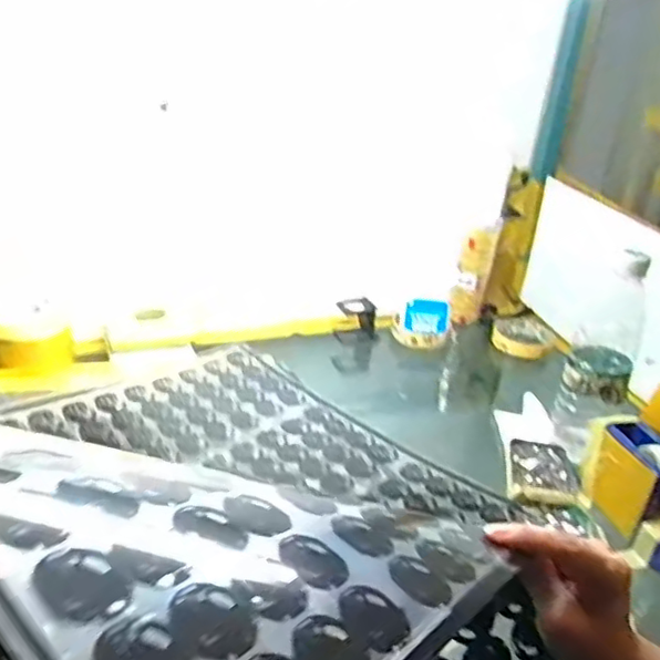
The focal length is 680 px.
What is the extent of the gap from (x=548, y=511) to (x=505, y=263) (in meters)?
0.535

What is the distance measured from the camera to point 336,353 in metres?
0.972

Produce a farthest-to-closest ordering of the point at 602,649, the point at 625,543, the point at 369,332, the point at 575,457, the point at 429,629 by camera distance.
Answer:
the point at 369,332
the point at 575,457
the point at 625,543
the point at 602,649
the point at 429,629

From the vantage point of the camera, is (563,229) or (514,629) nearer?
(514,629)

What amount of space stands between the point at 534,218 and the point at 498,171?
0.322 ft

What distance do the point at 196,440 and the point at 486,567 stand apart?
0.401 m

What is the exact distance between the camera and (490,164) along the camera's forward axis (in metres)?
1.018

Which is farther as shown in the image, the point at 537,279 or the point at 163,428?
the point at 537,279

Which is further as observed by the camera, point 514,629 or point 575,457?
point 575,457

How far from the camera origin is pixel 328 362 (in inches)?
38.41

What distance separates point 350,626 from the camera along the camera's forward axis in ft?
0.844

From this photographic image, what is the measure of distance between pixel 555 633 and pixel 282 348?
0.621 metres

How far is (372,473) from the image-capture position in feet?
2.158

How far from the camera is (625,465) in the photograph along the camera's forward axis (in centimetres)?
62.9

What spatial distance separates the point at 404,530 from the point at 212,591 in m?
0.129

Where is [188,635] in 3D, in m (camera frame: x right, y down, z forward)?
(-0.046, 0.100, 0.222)

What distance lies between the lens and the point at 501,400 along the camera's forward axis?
46.71 inches

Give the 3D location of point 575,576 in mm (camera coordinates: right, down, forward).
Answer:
(141, 142, 387)

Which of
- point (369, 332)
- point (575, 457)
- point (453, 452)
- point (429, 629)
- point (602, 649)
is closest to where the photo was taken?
point (429, 629)

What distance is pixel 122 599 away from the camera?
0.725 feet

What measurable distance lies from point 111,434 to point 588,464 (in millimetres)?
471

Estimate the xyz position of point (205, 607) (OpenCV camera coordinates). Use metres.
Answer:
(-0.043, 0.096, 0.234)

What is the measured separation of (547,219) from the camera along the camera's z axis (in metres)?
1.052
